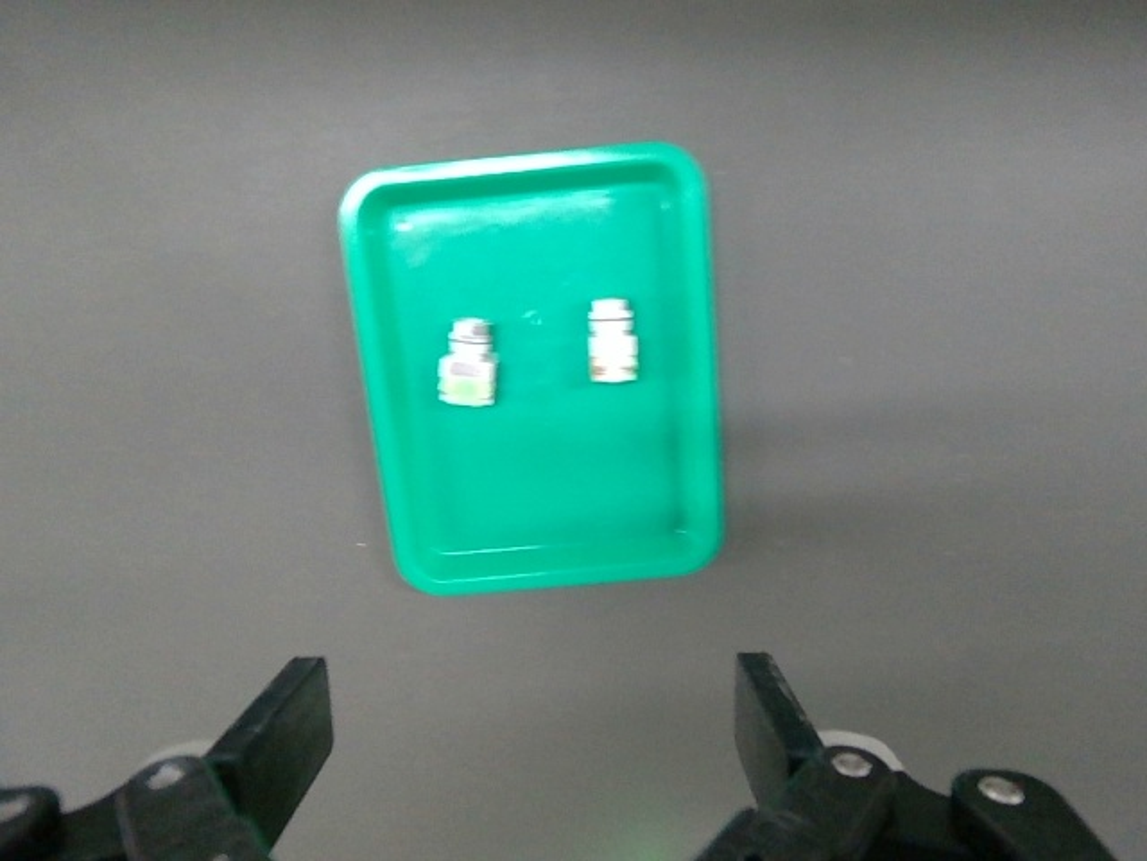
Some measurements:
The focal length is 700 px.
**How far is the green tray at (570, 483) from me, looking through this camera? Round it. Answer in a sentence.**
The z-distance from the camera to the green tray at (570, 483) is 57 centimeters.

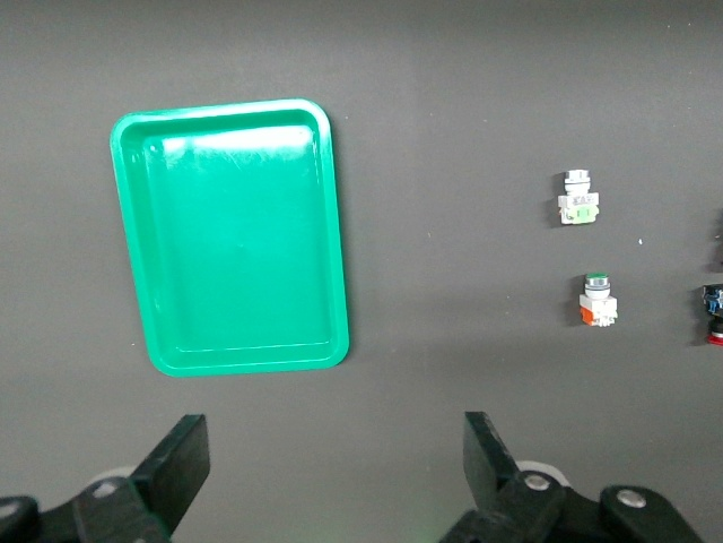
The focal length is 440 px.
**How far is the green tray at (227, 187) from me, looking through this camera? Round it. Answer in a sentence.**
The z-distance from the camera to the green tray at (227, 187) is 55 centimeters.

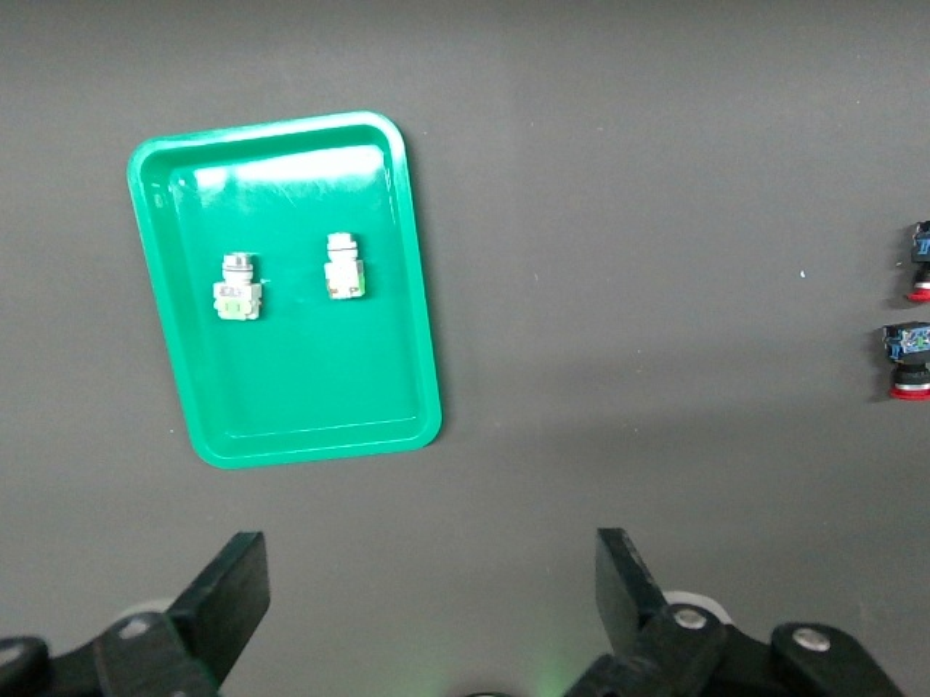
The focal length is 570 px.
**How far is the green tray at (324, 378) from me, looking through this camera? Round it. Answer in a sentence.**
The z-distance from the camera to the green tray at (324, 378) is 59 centimeters.

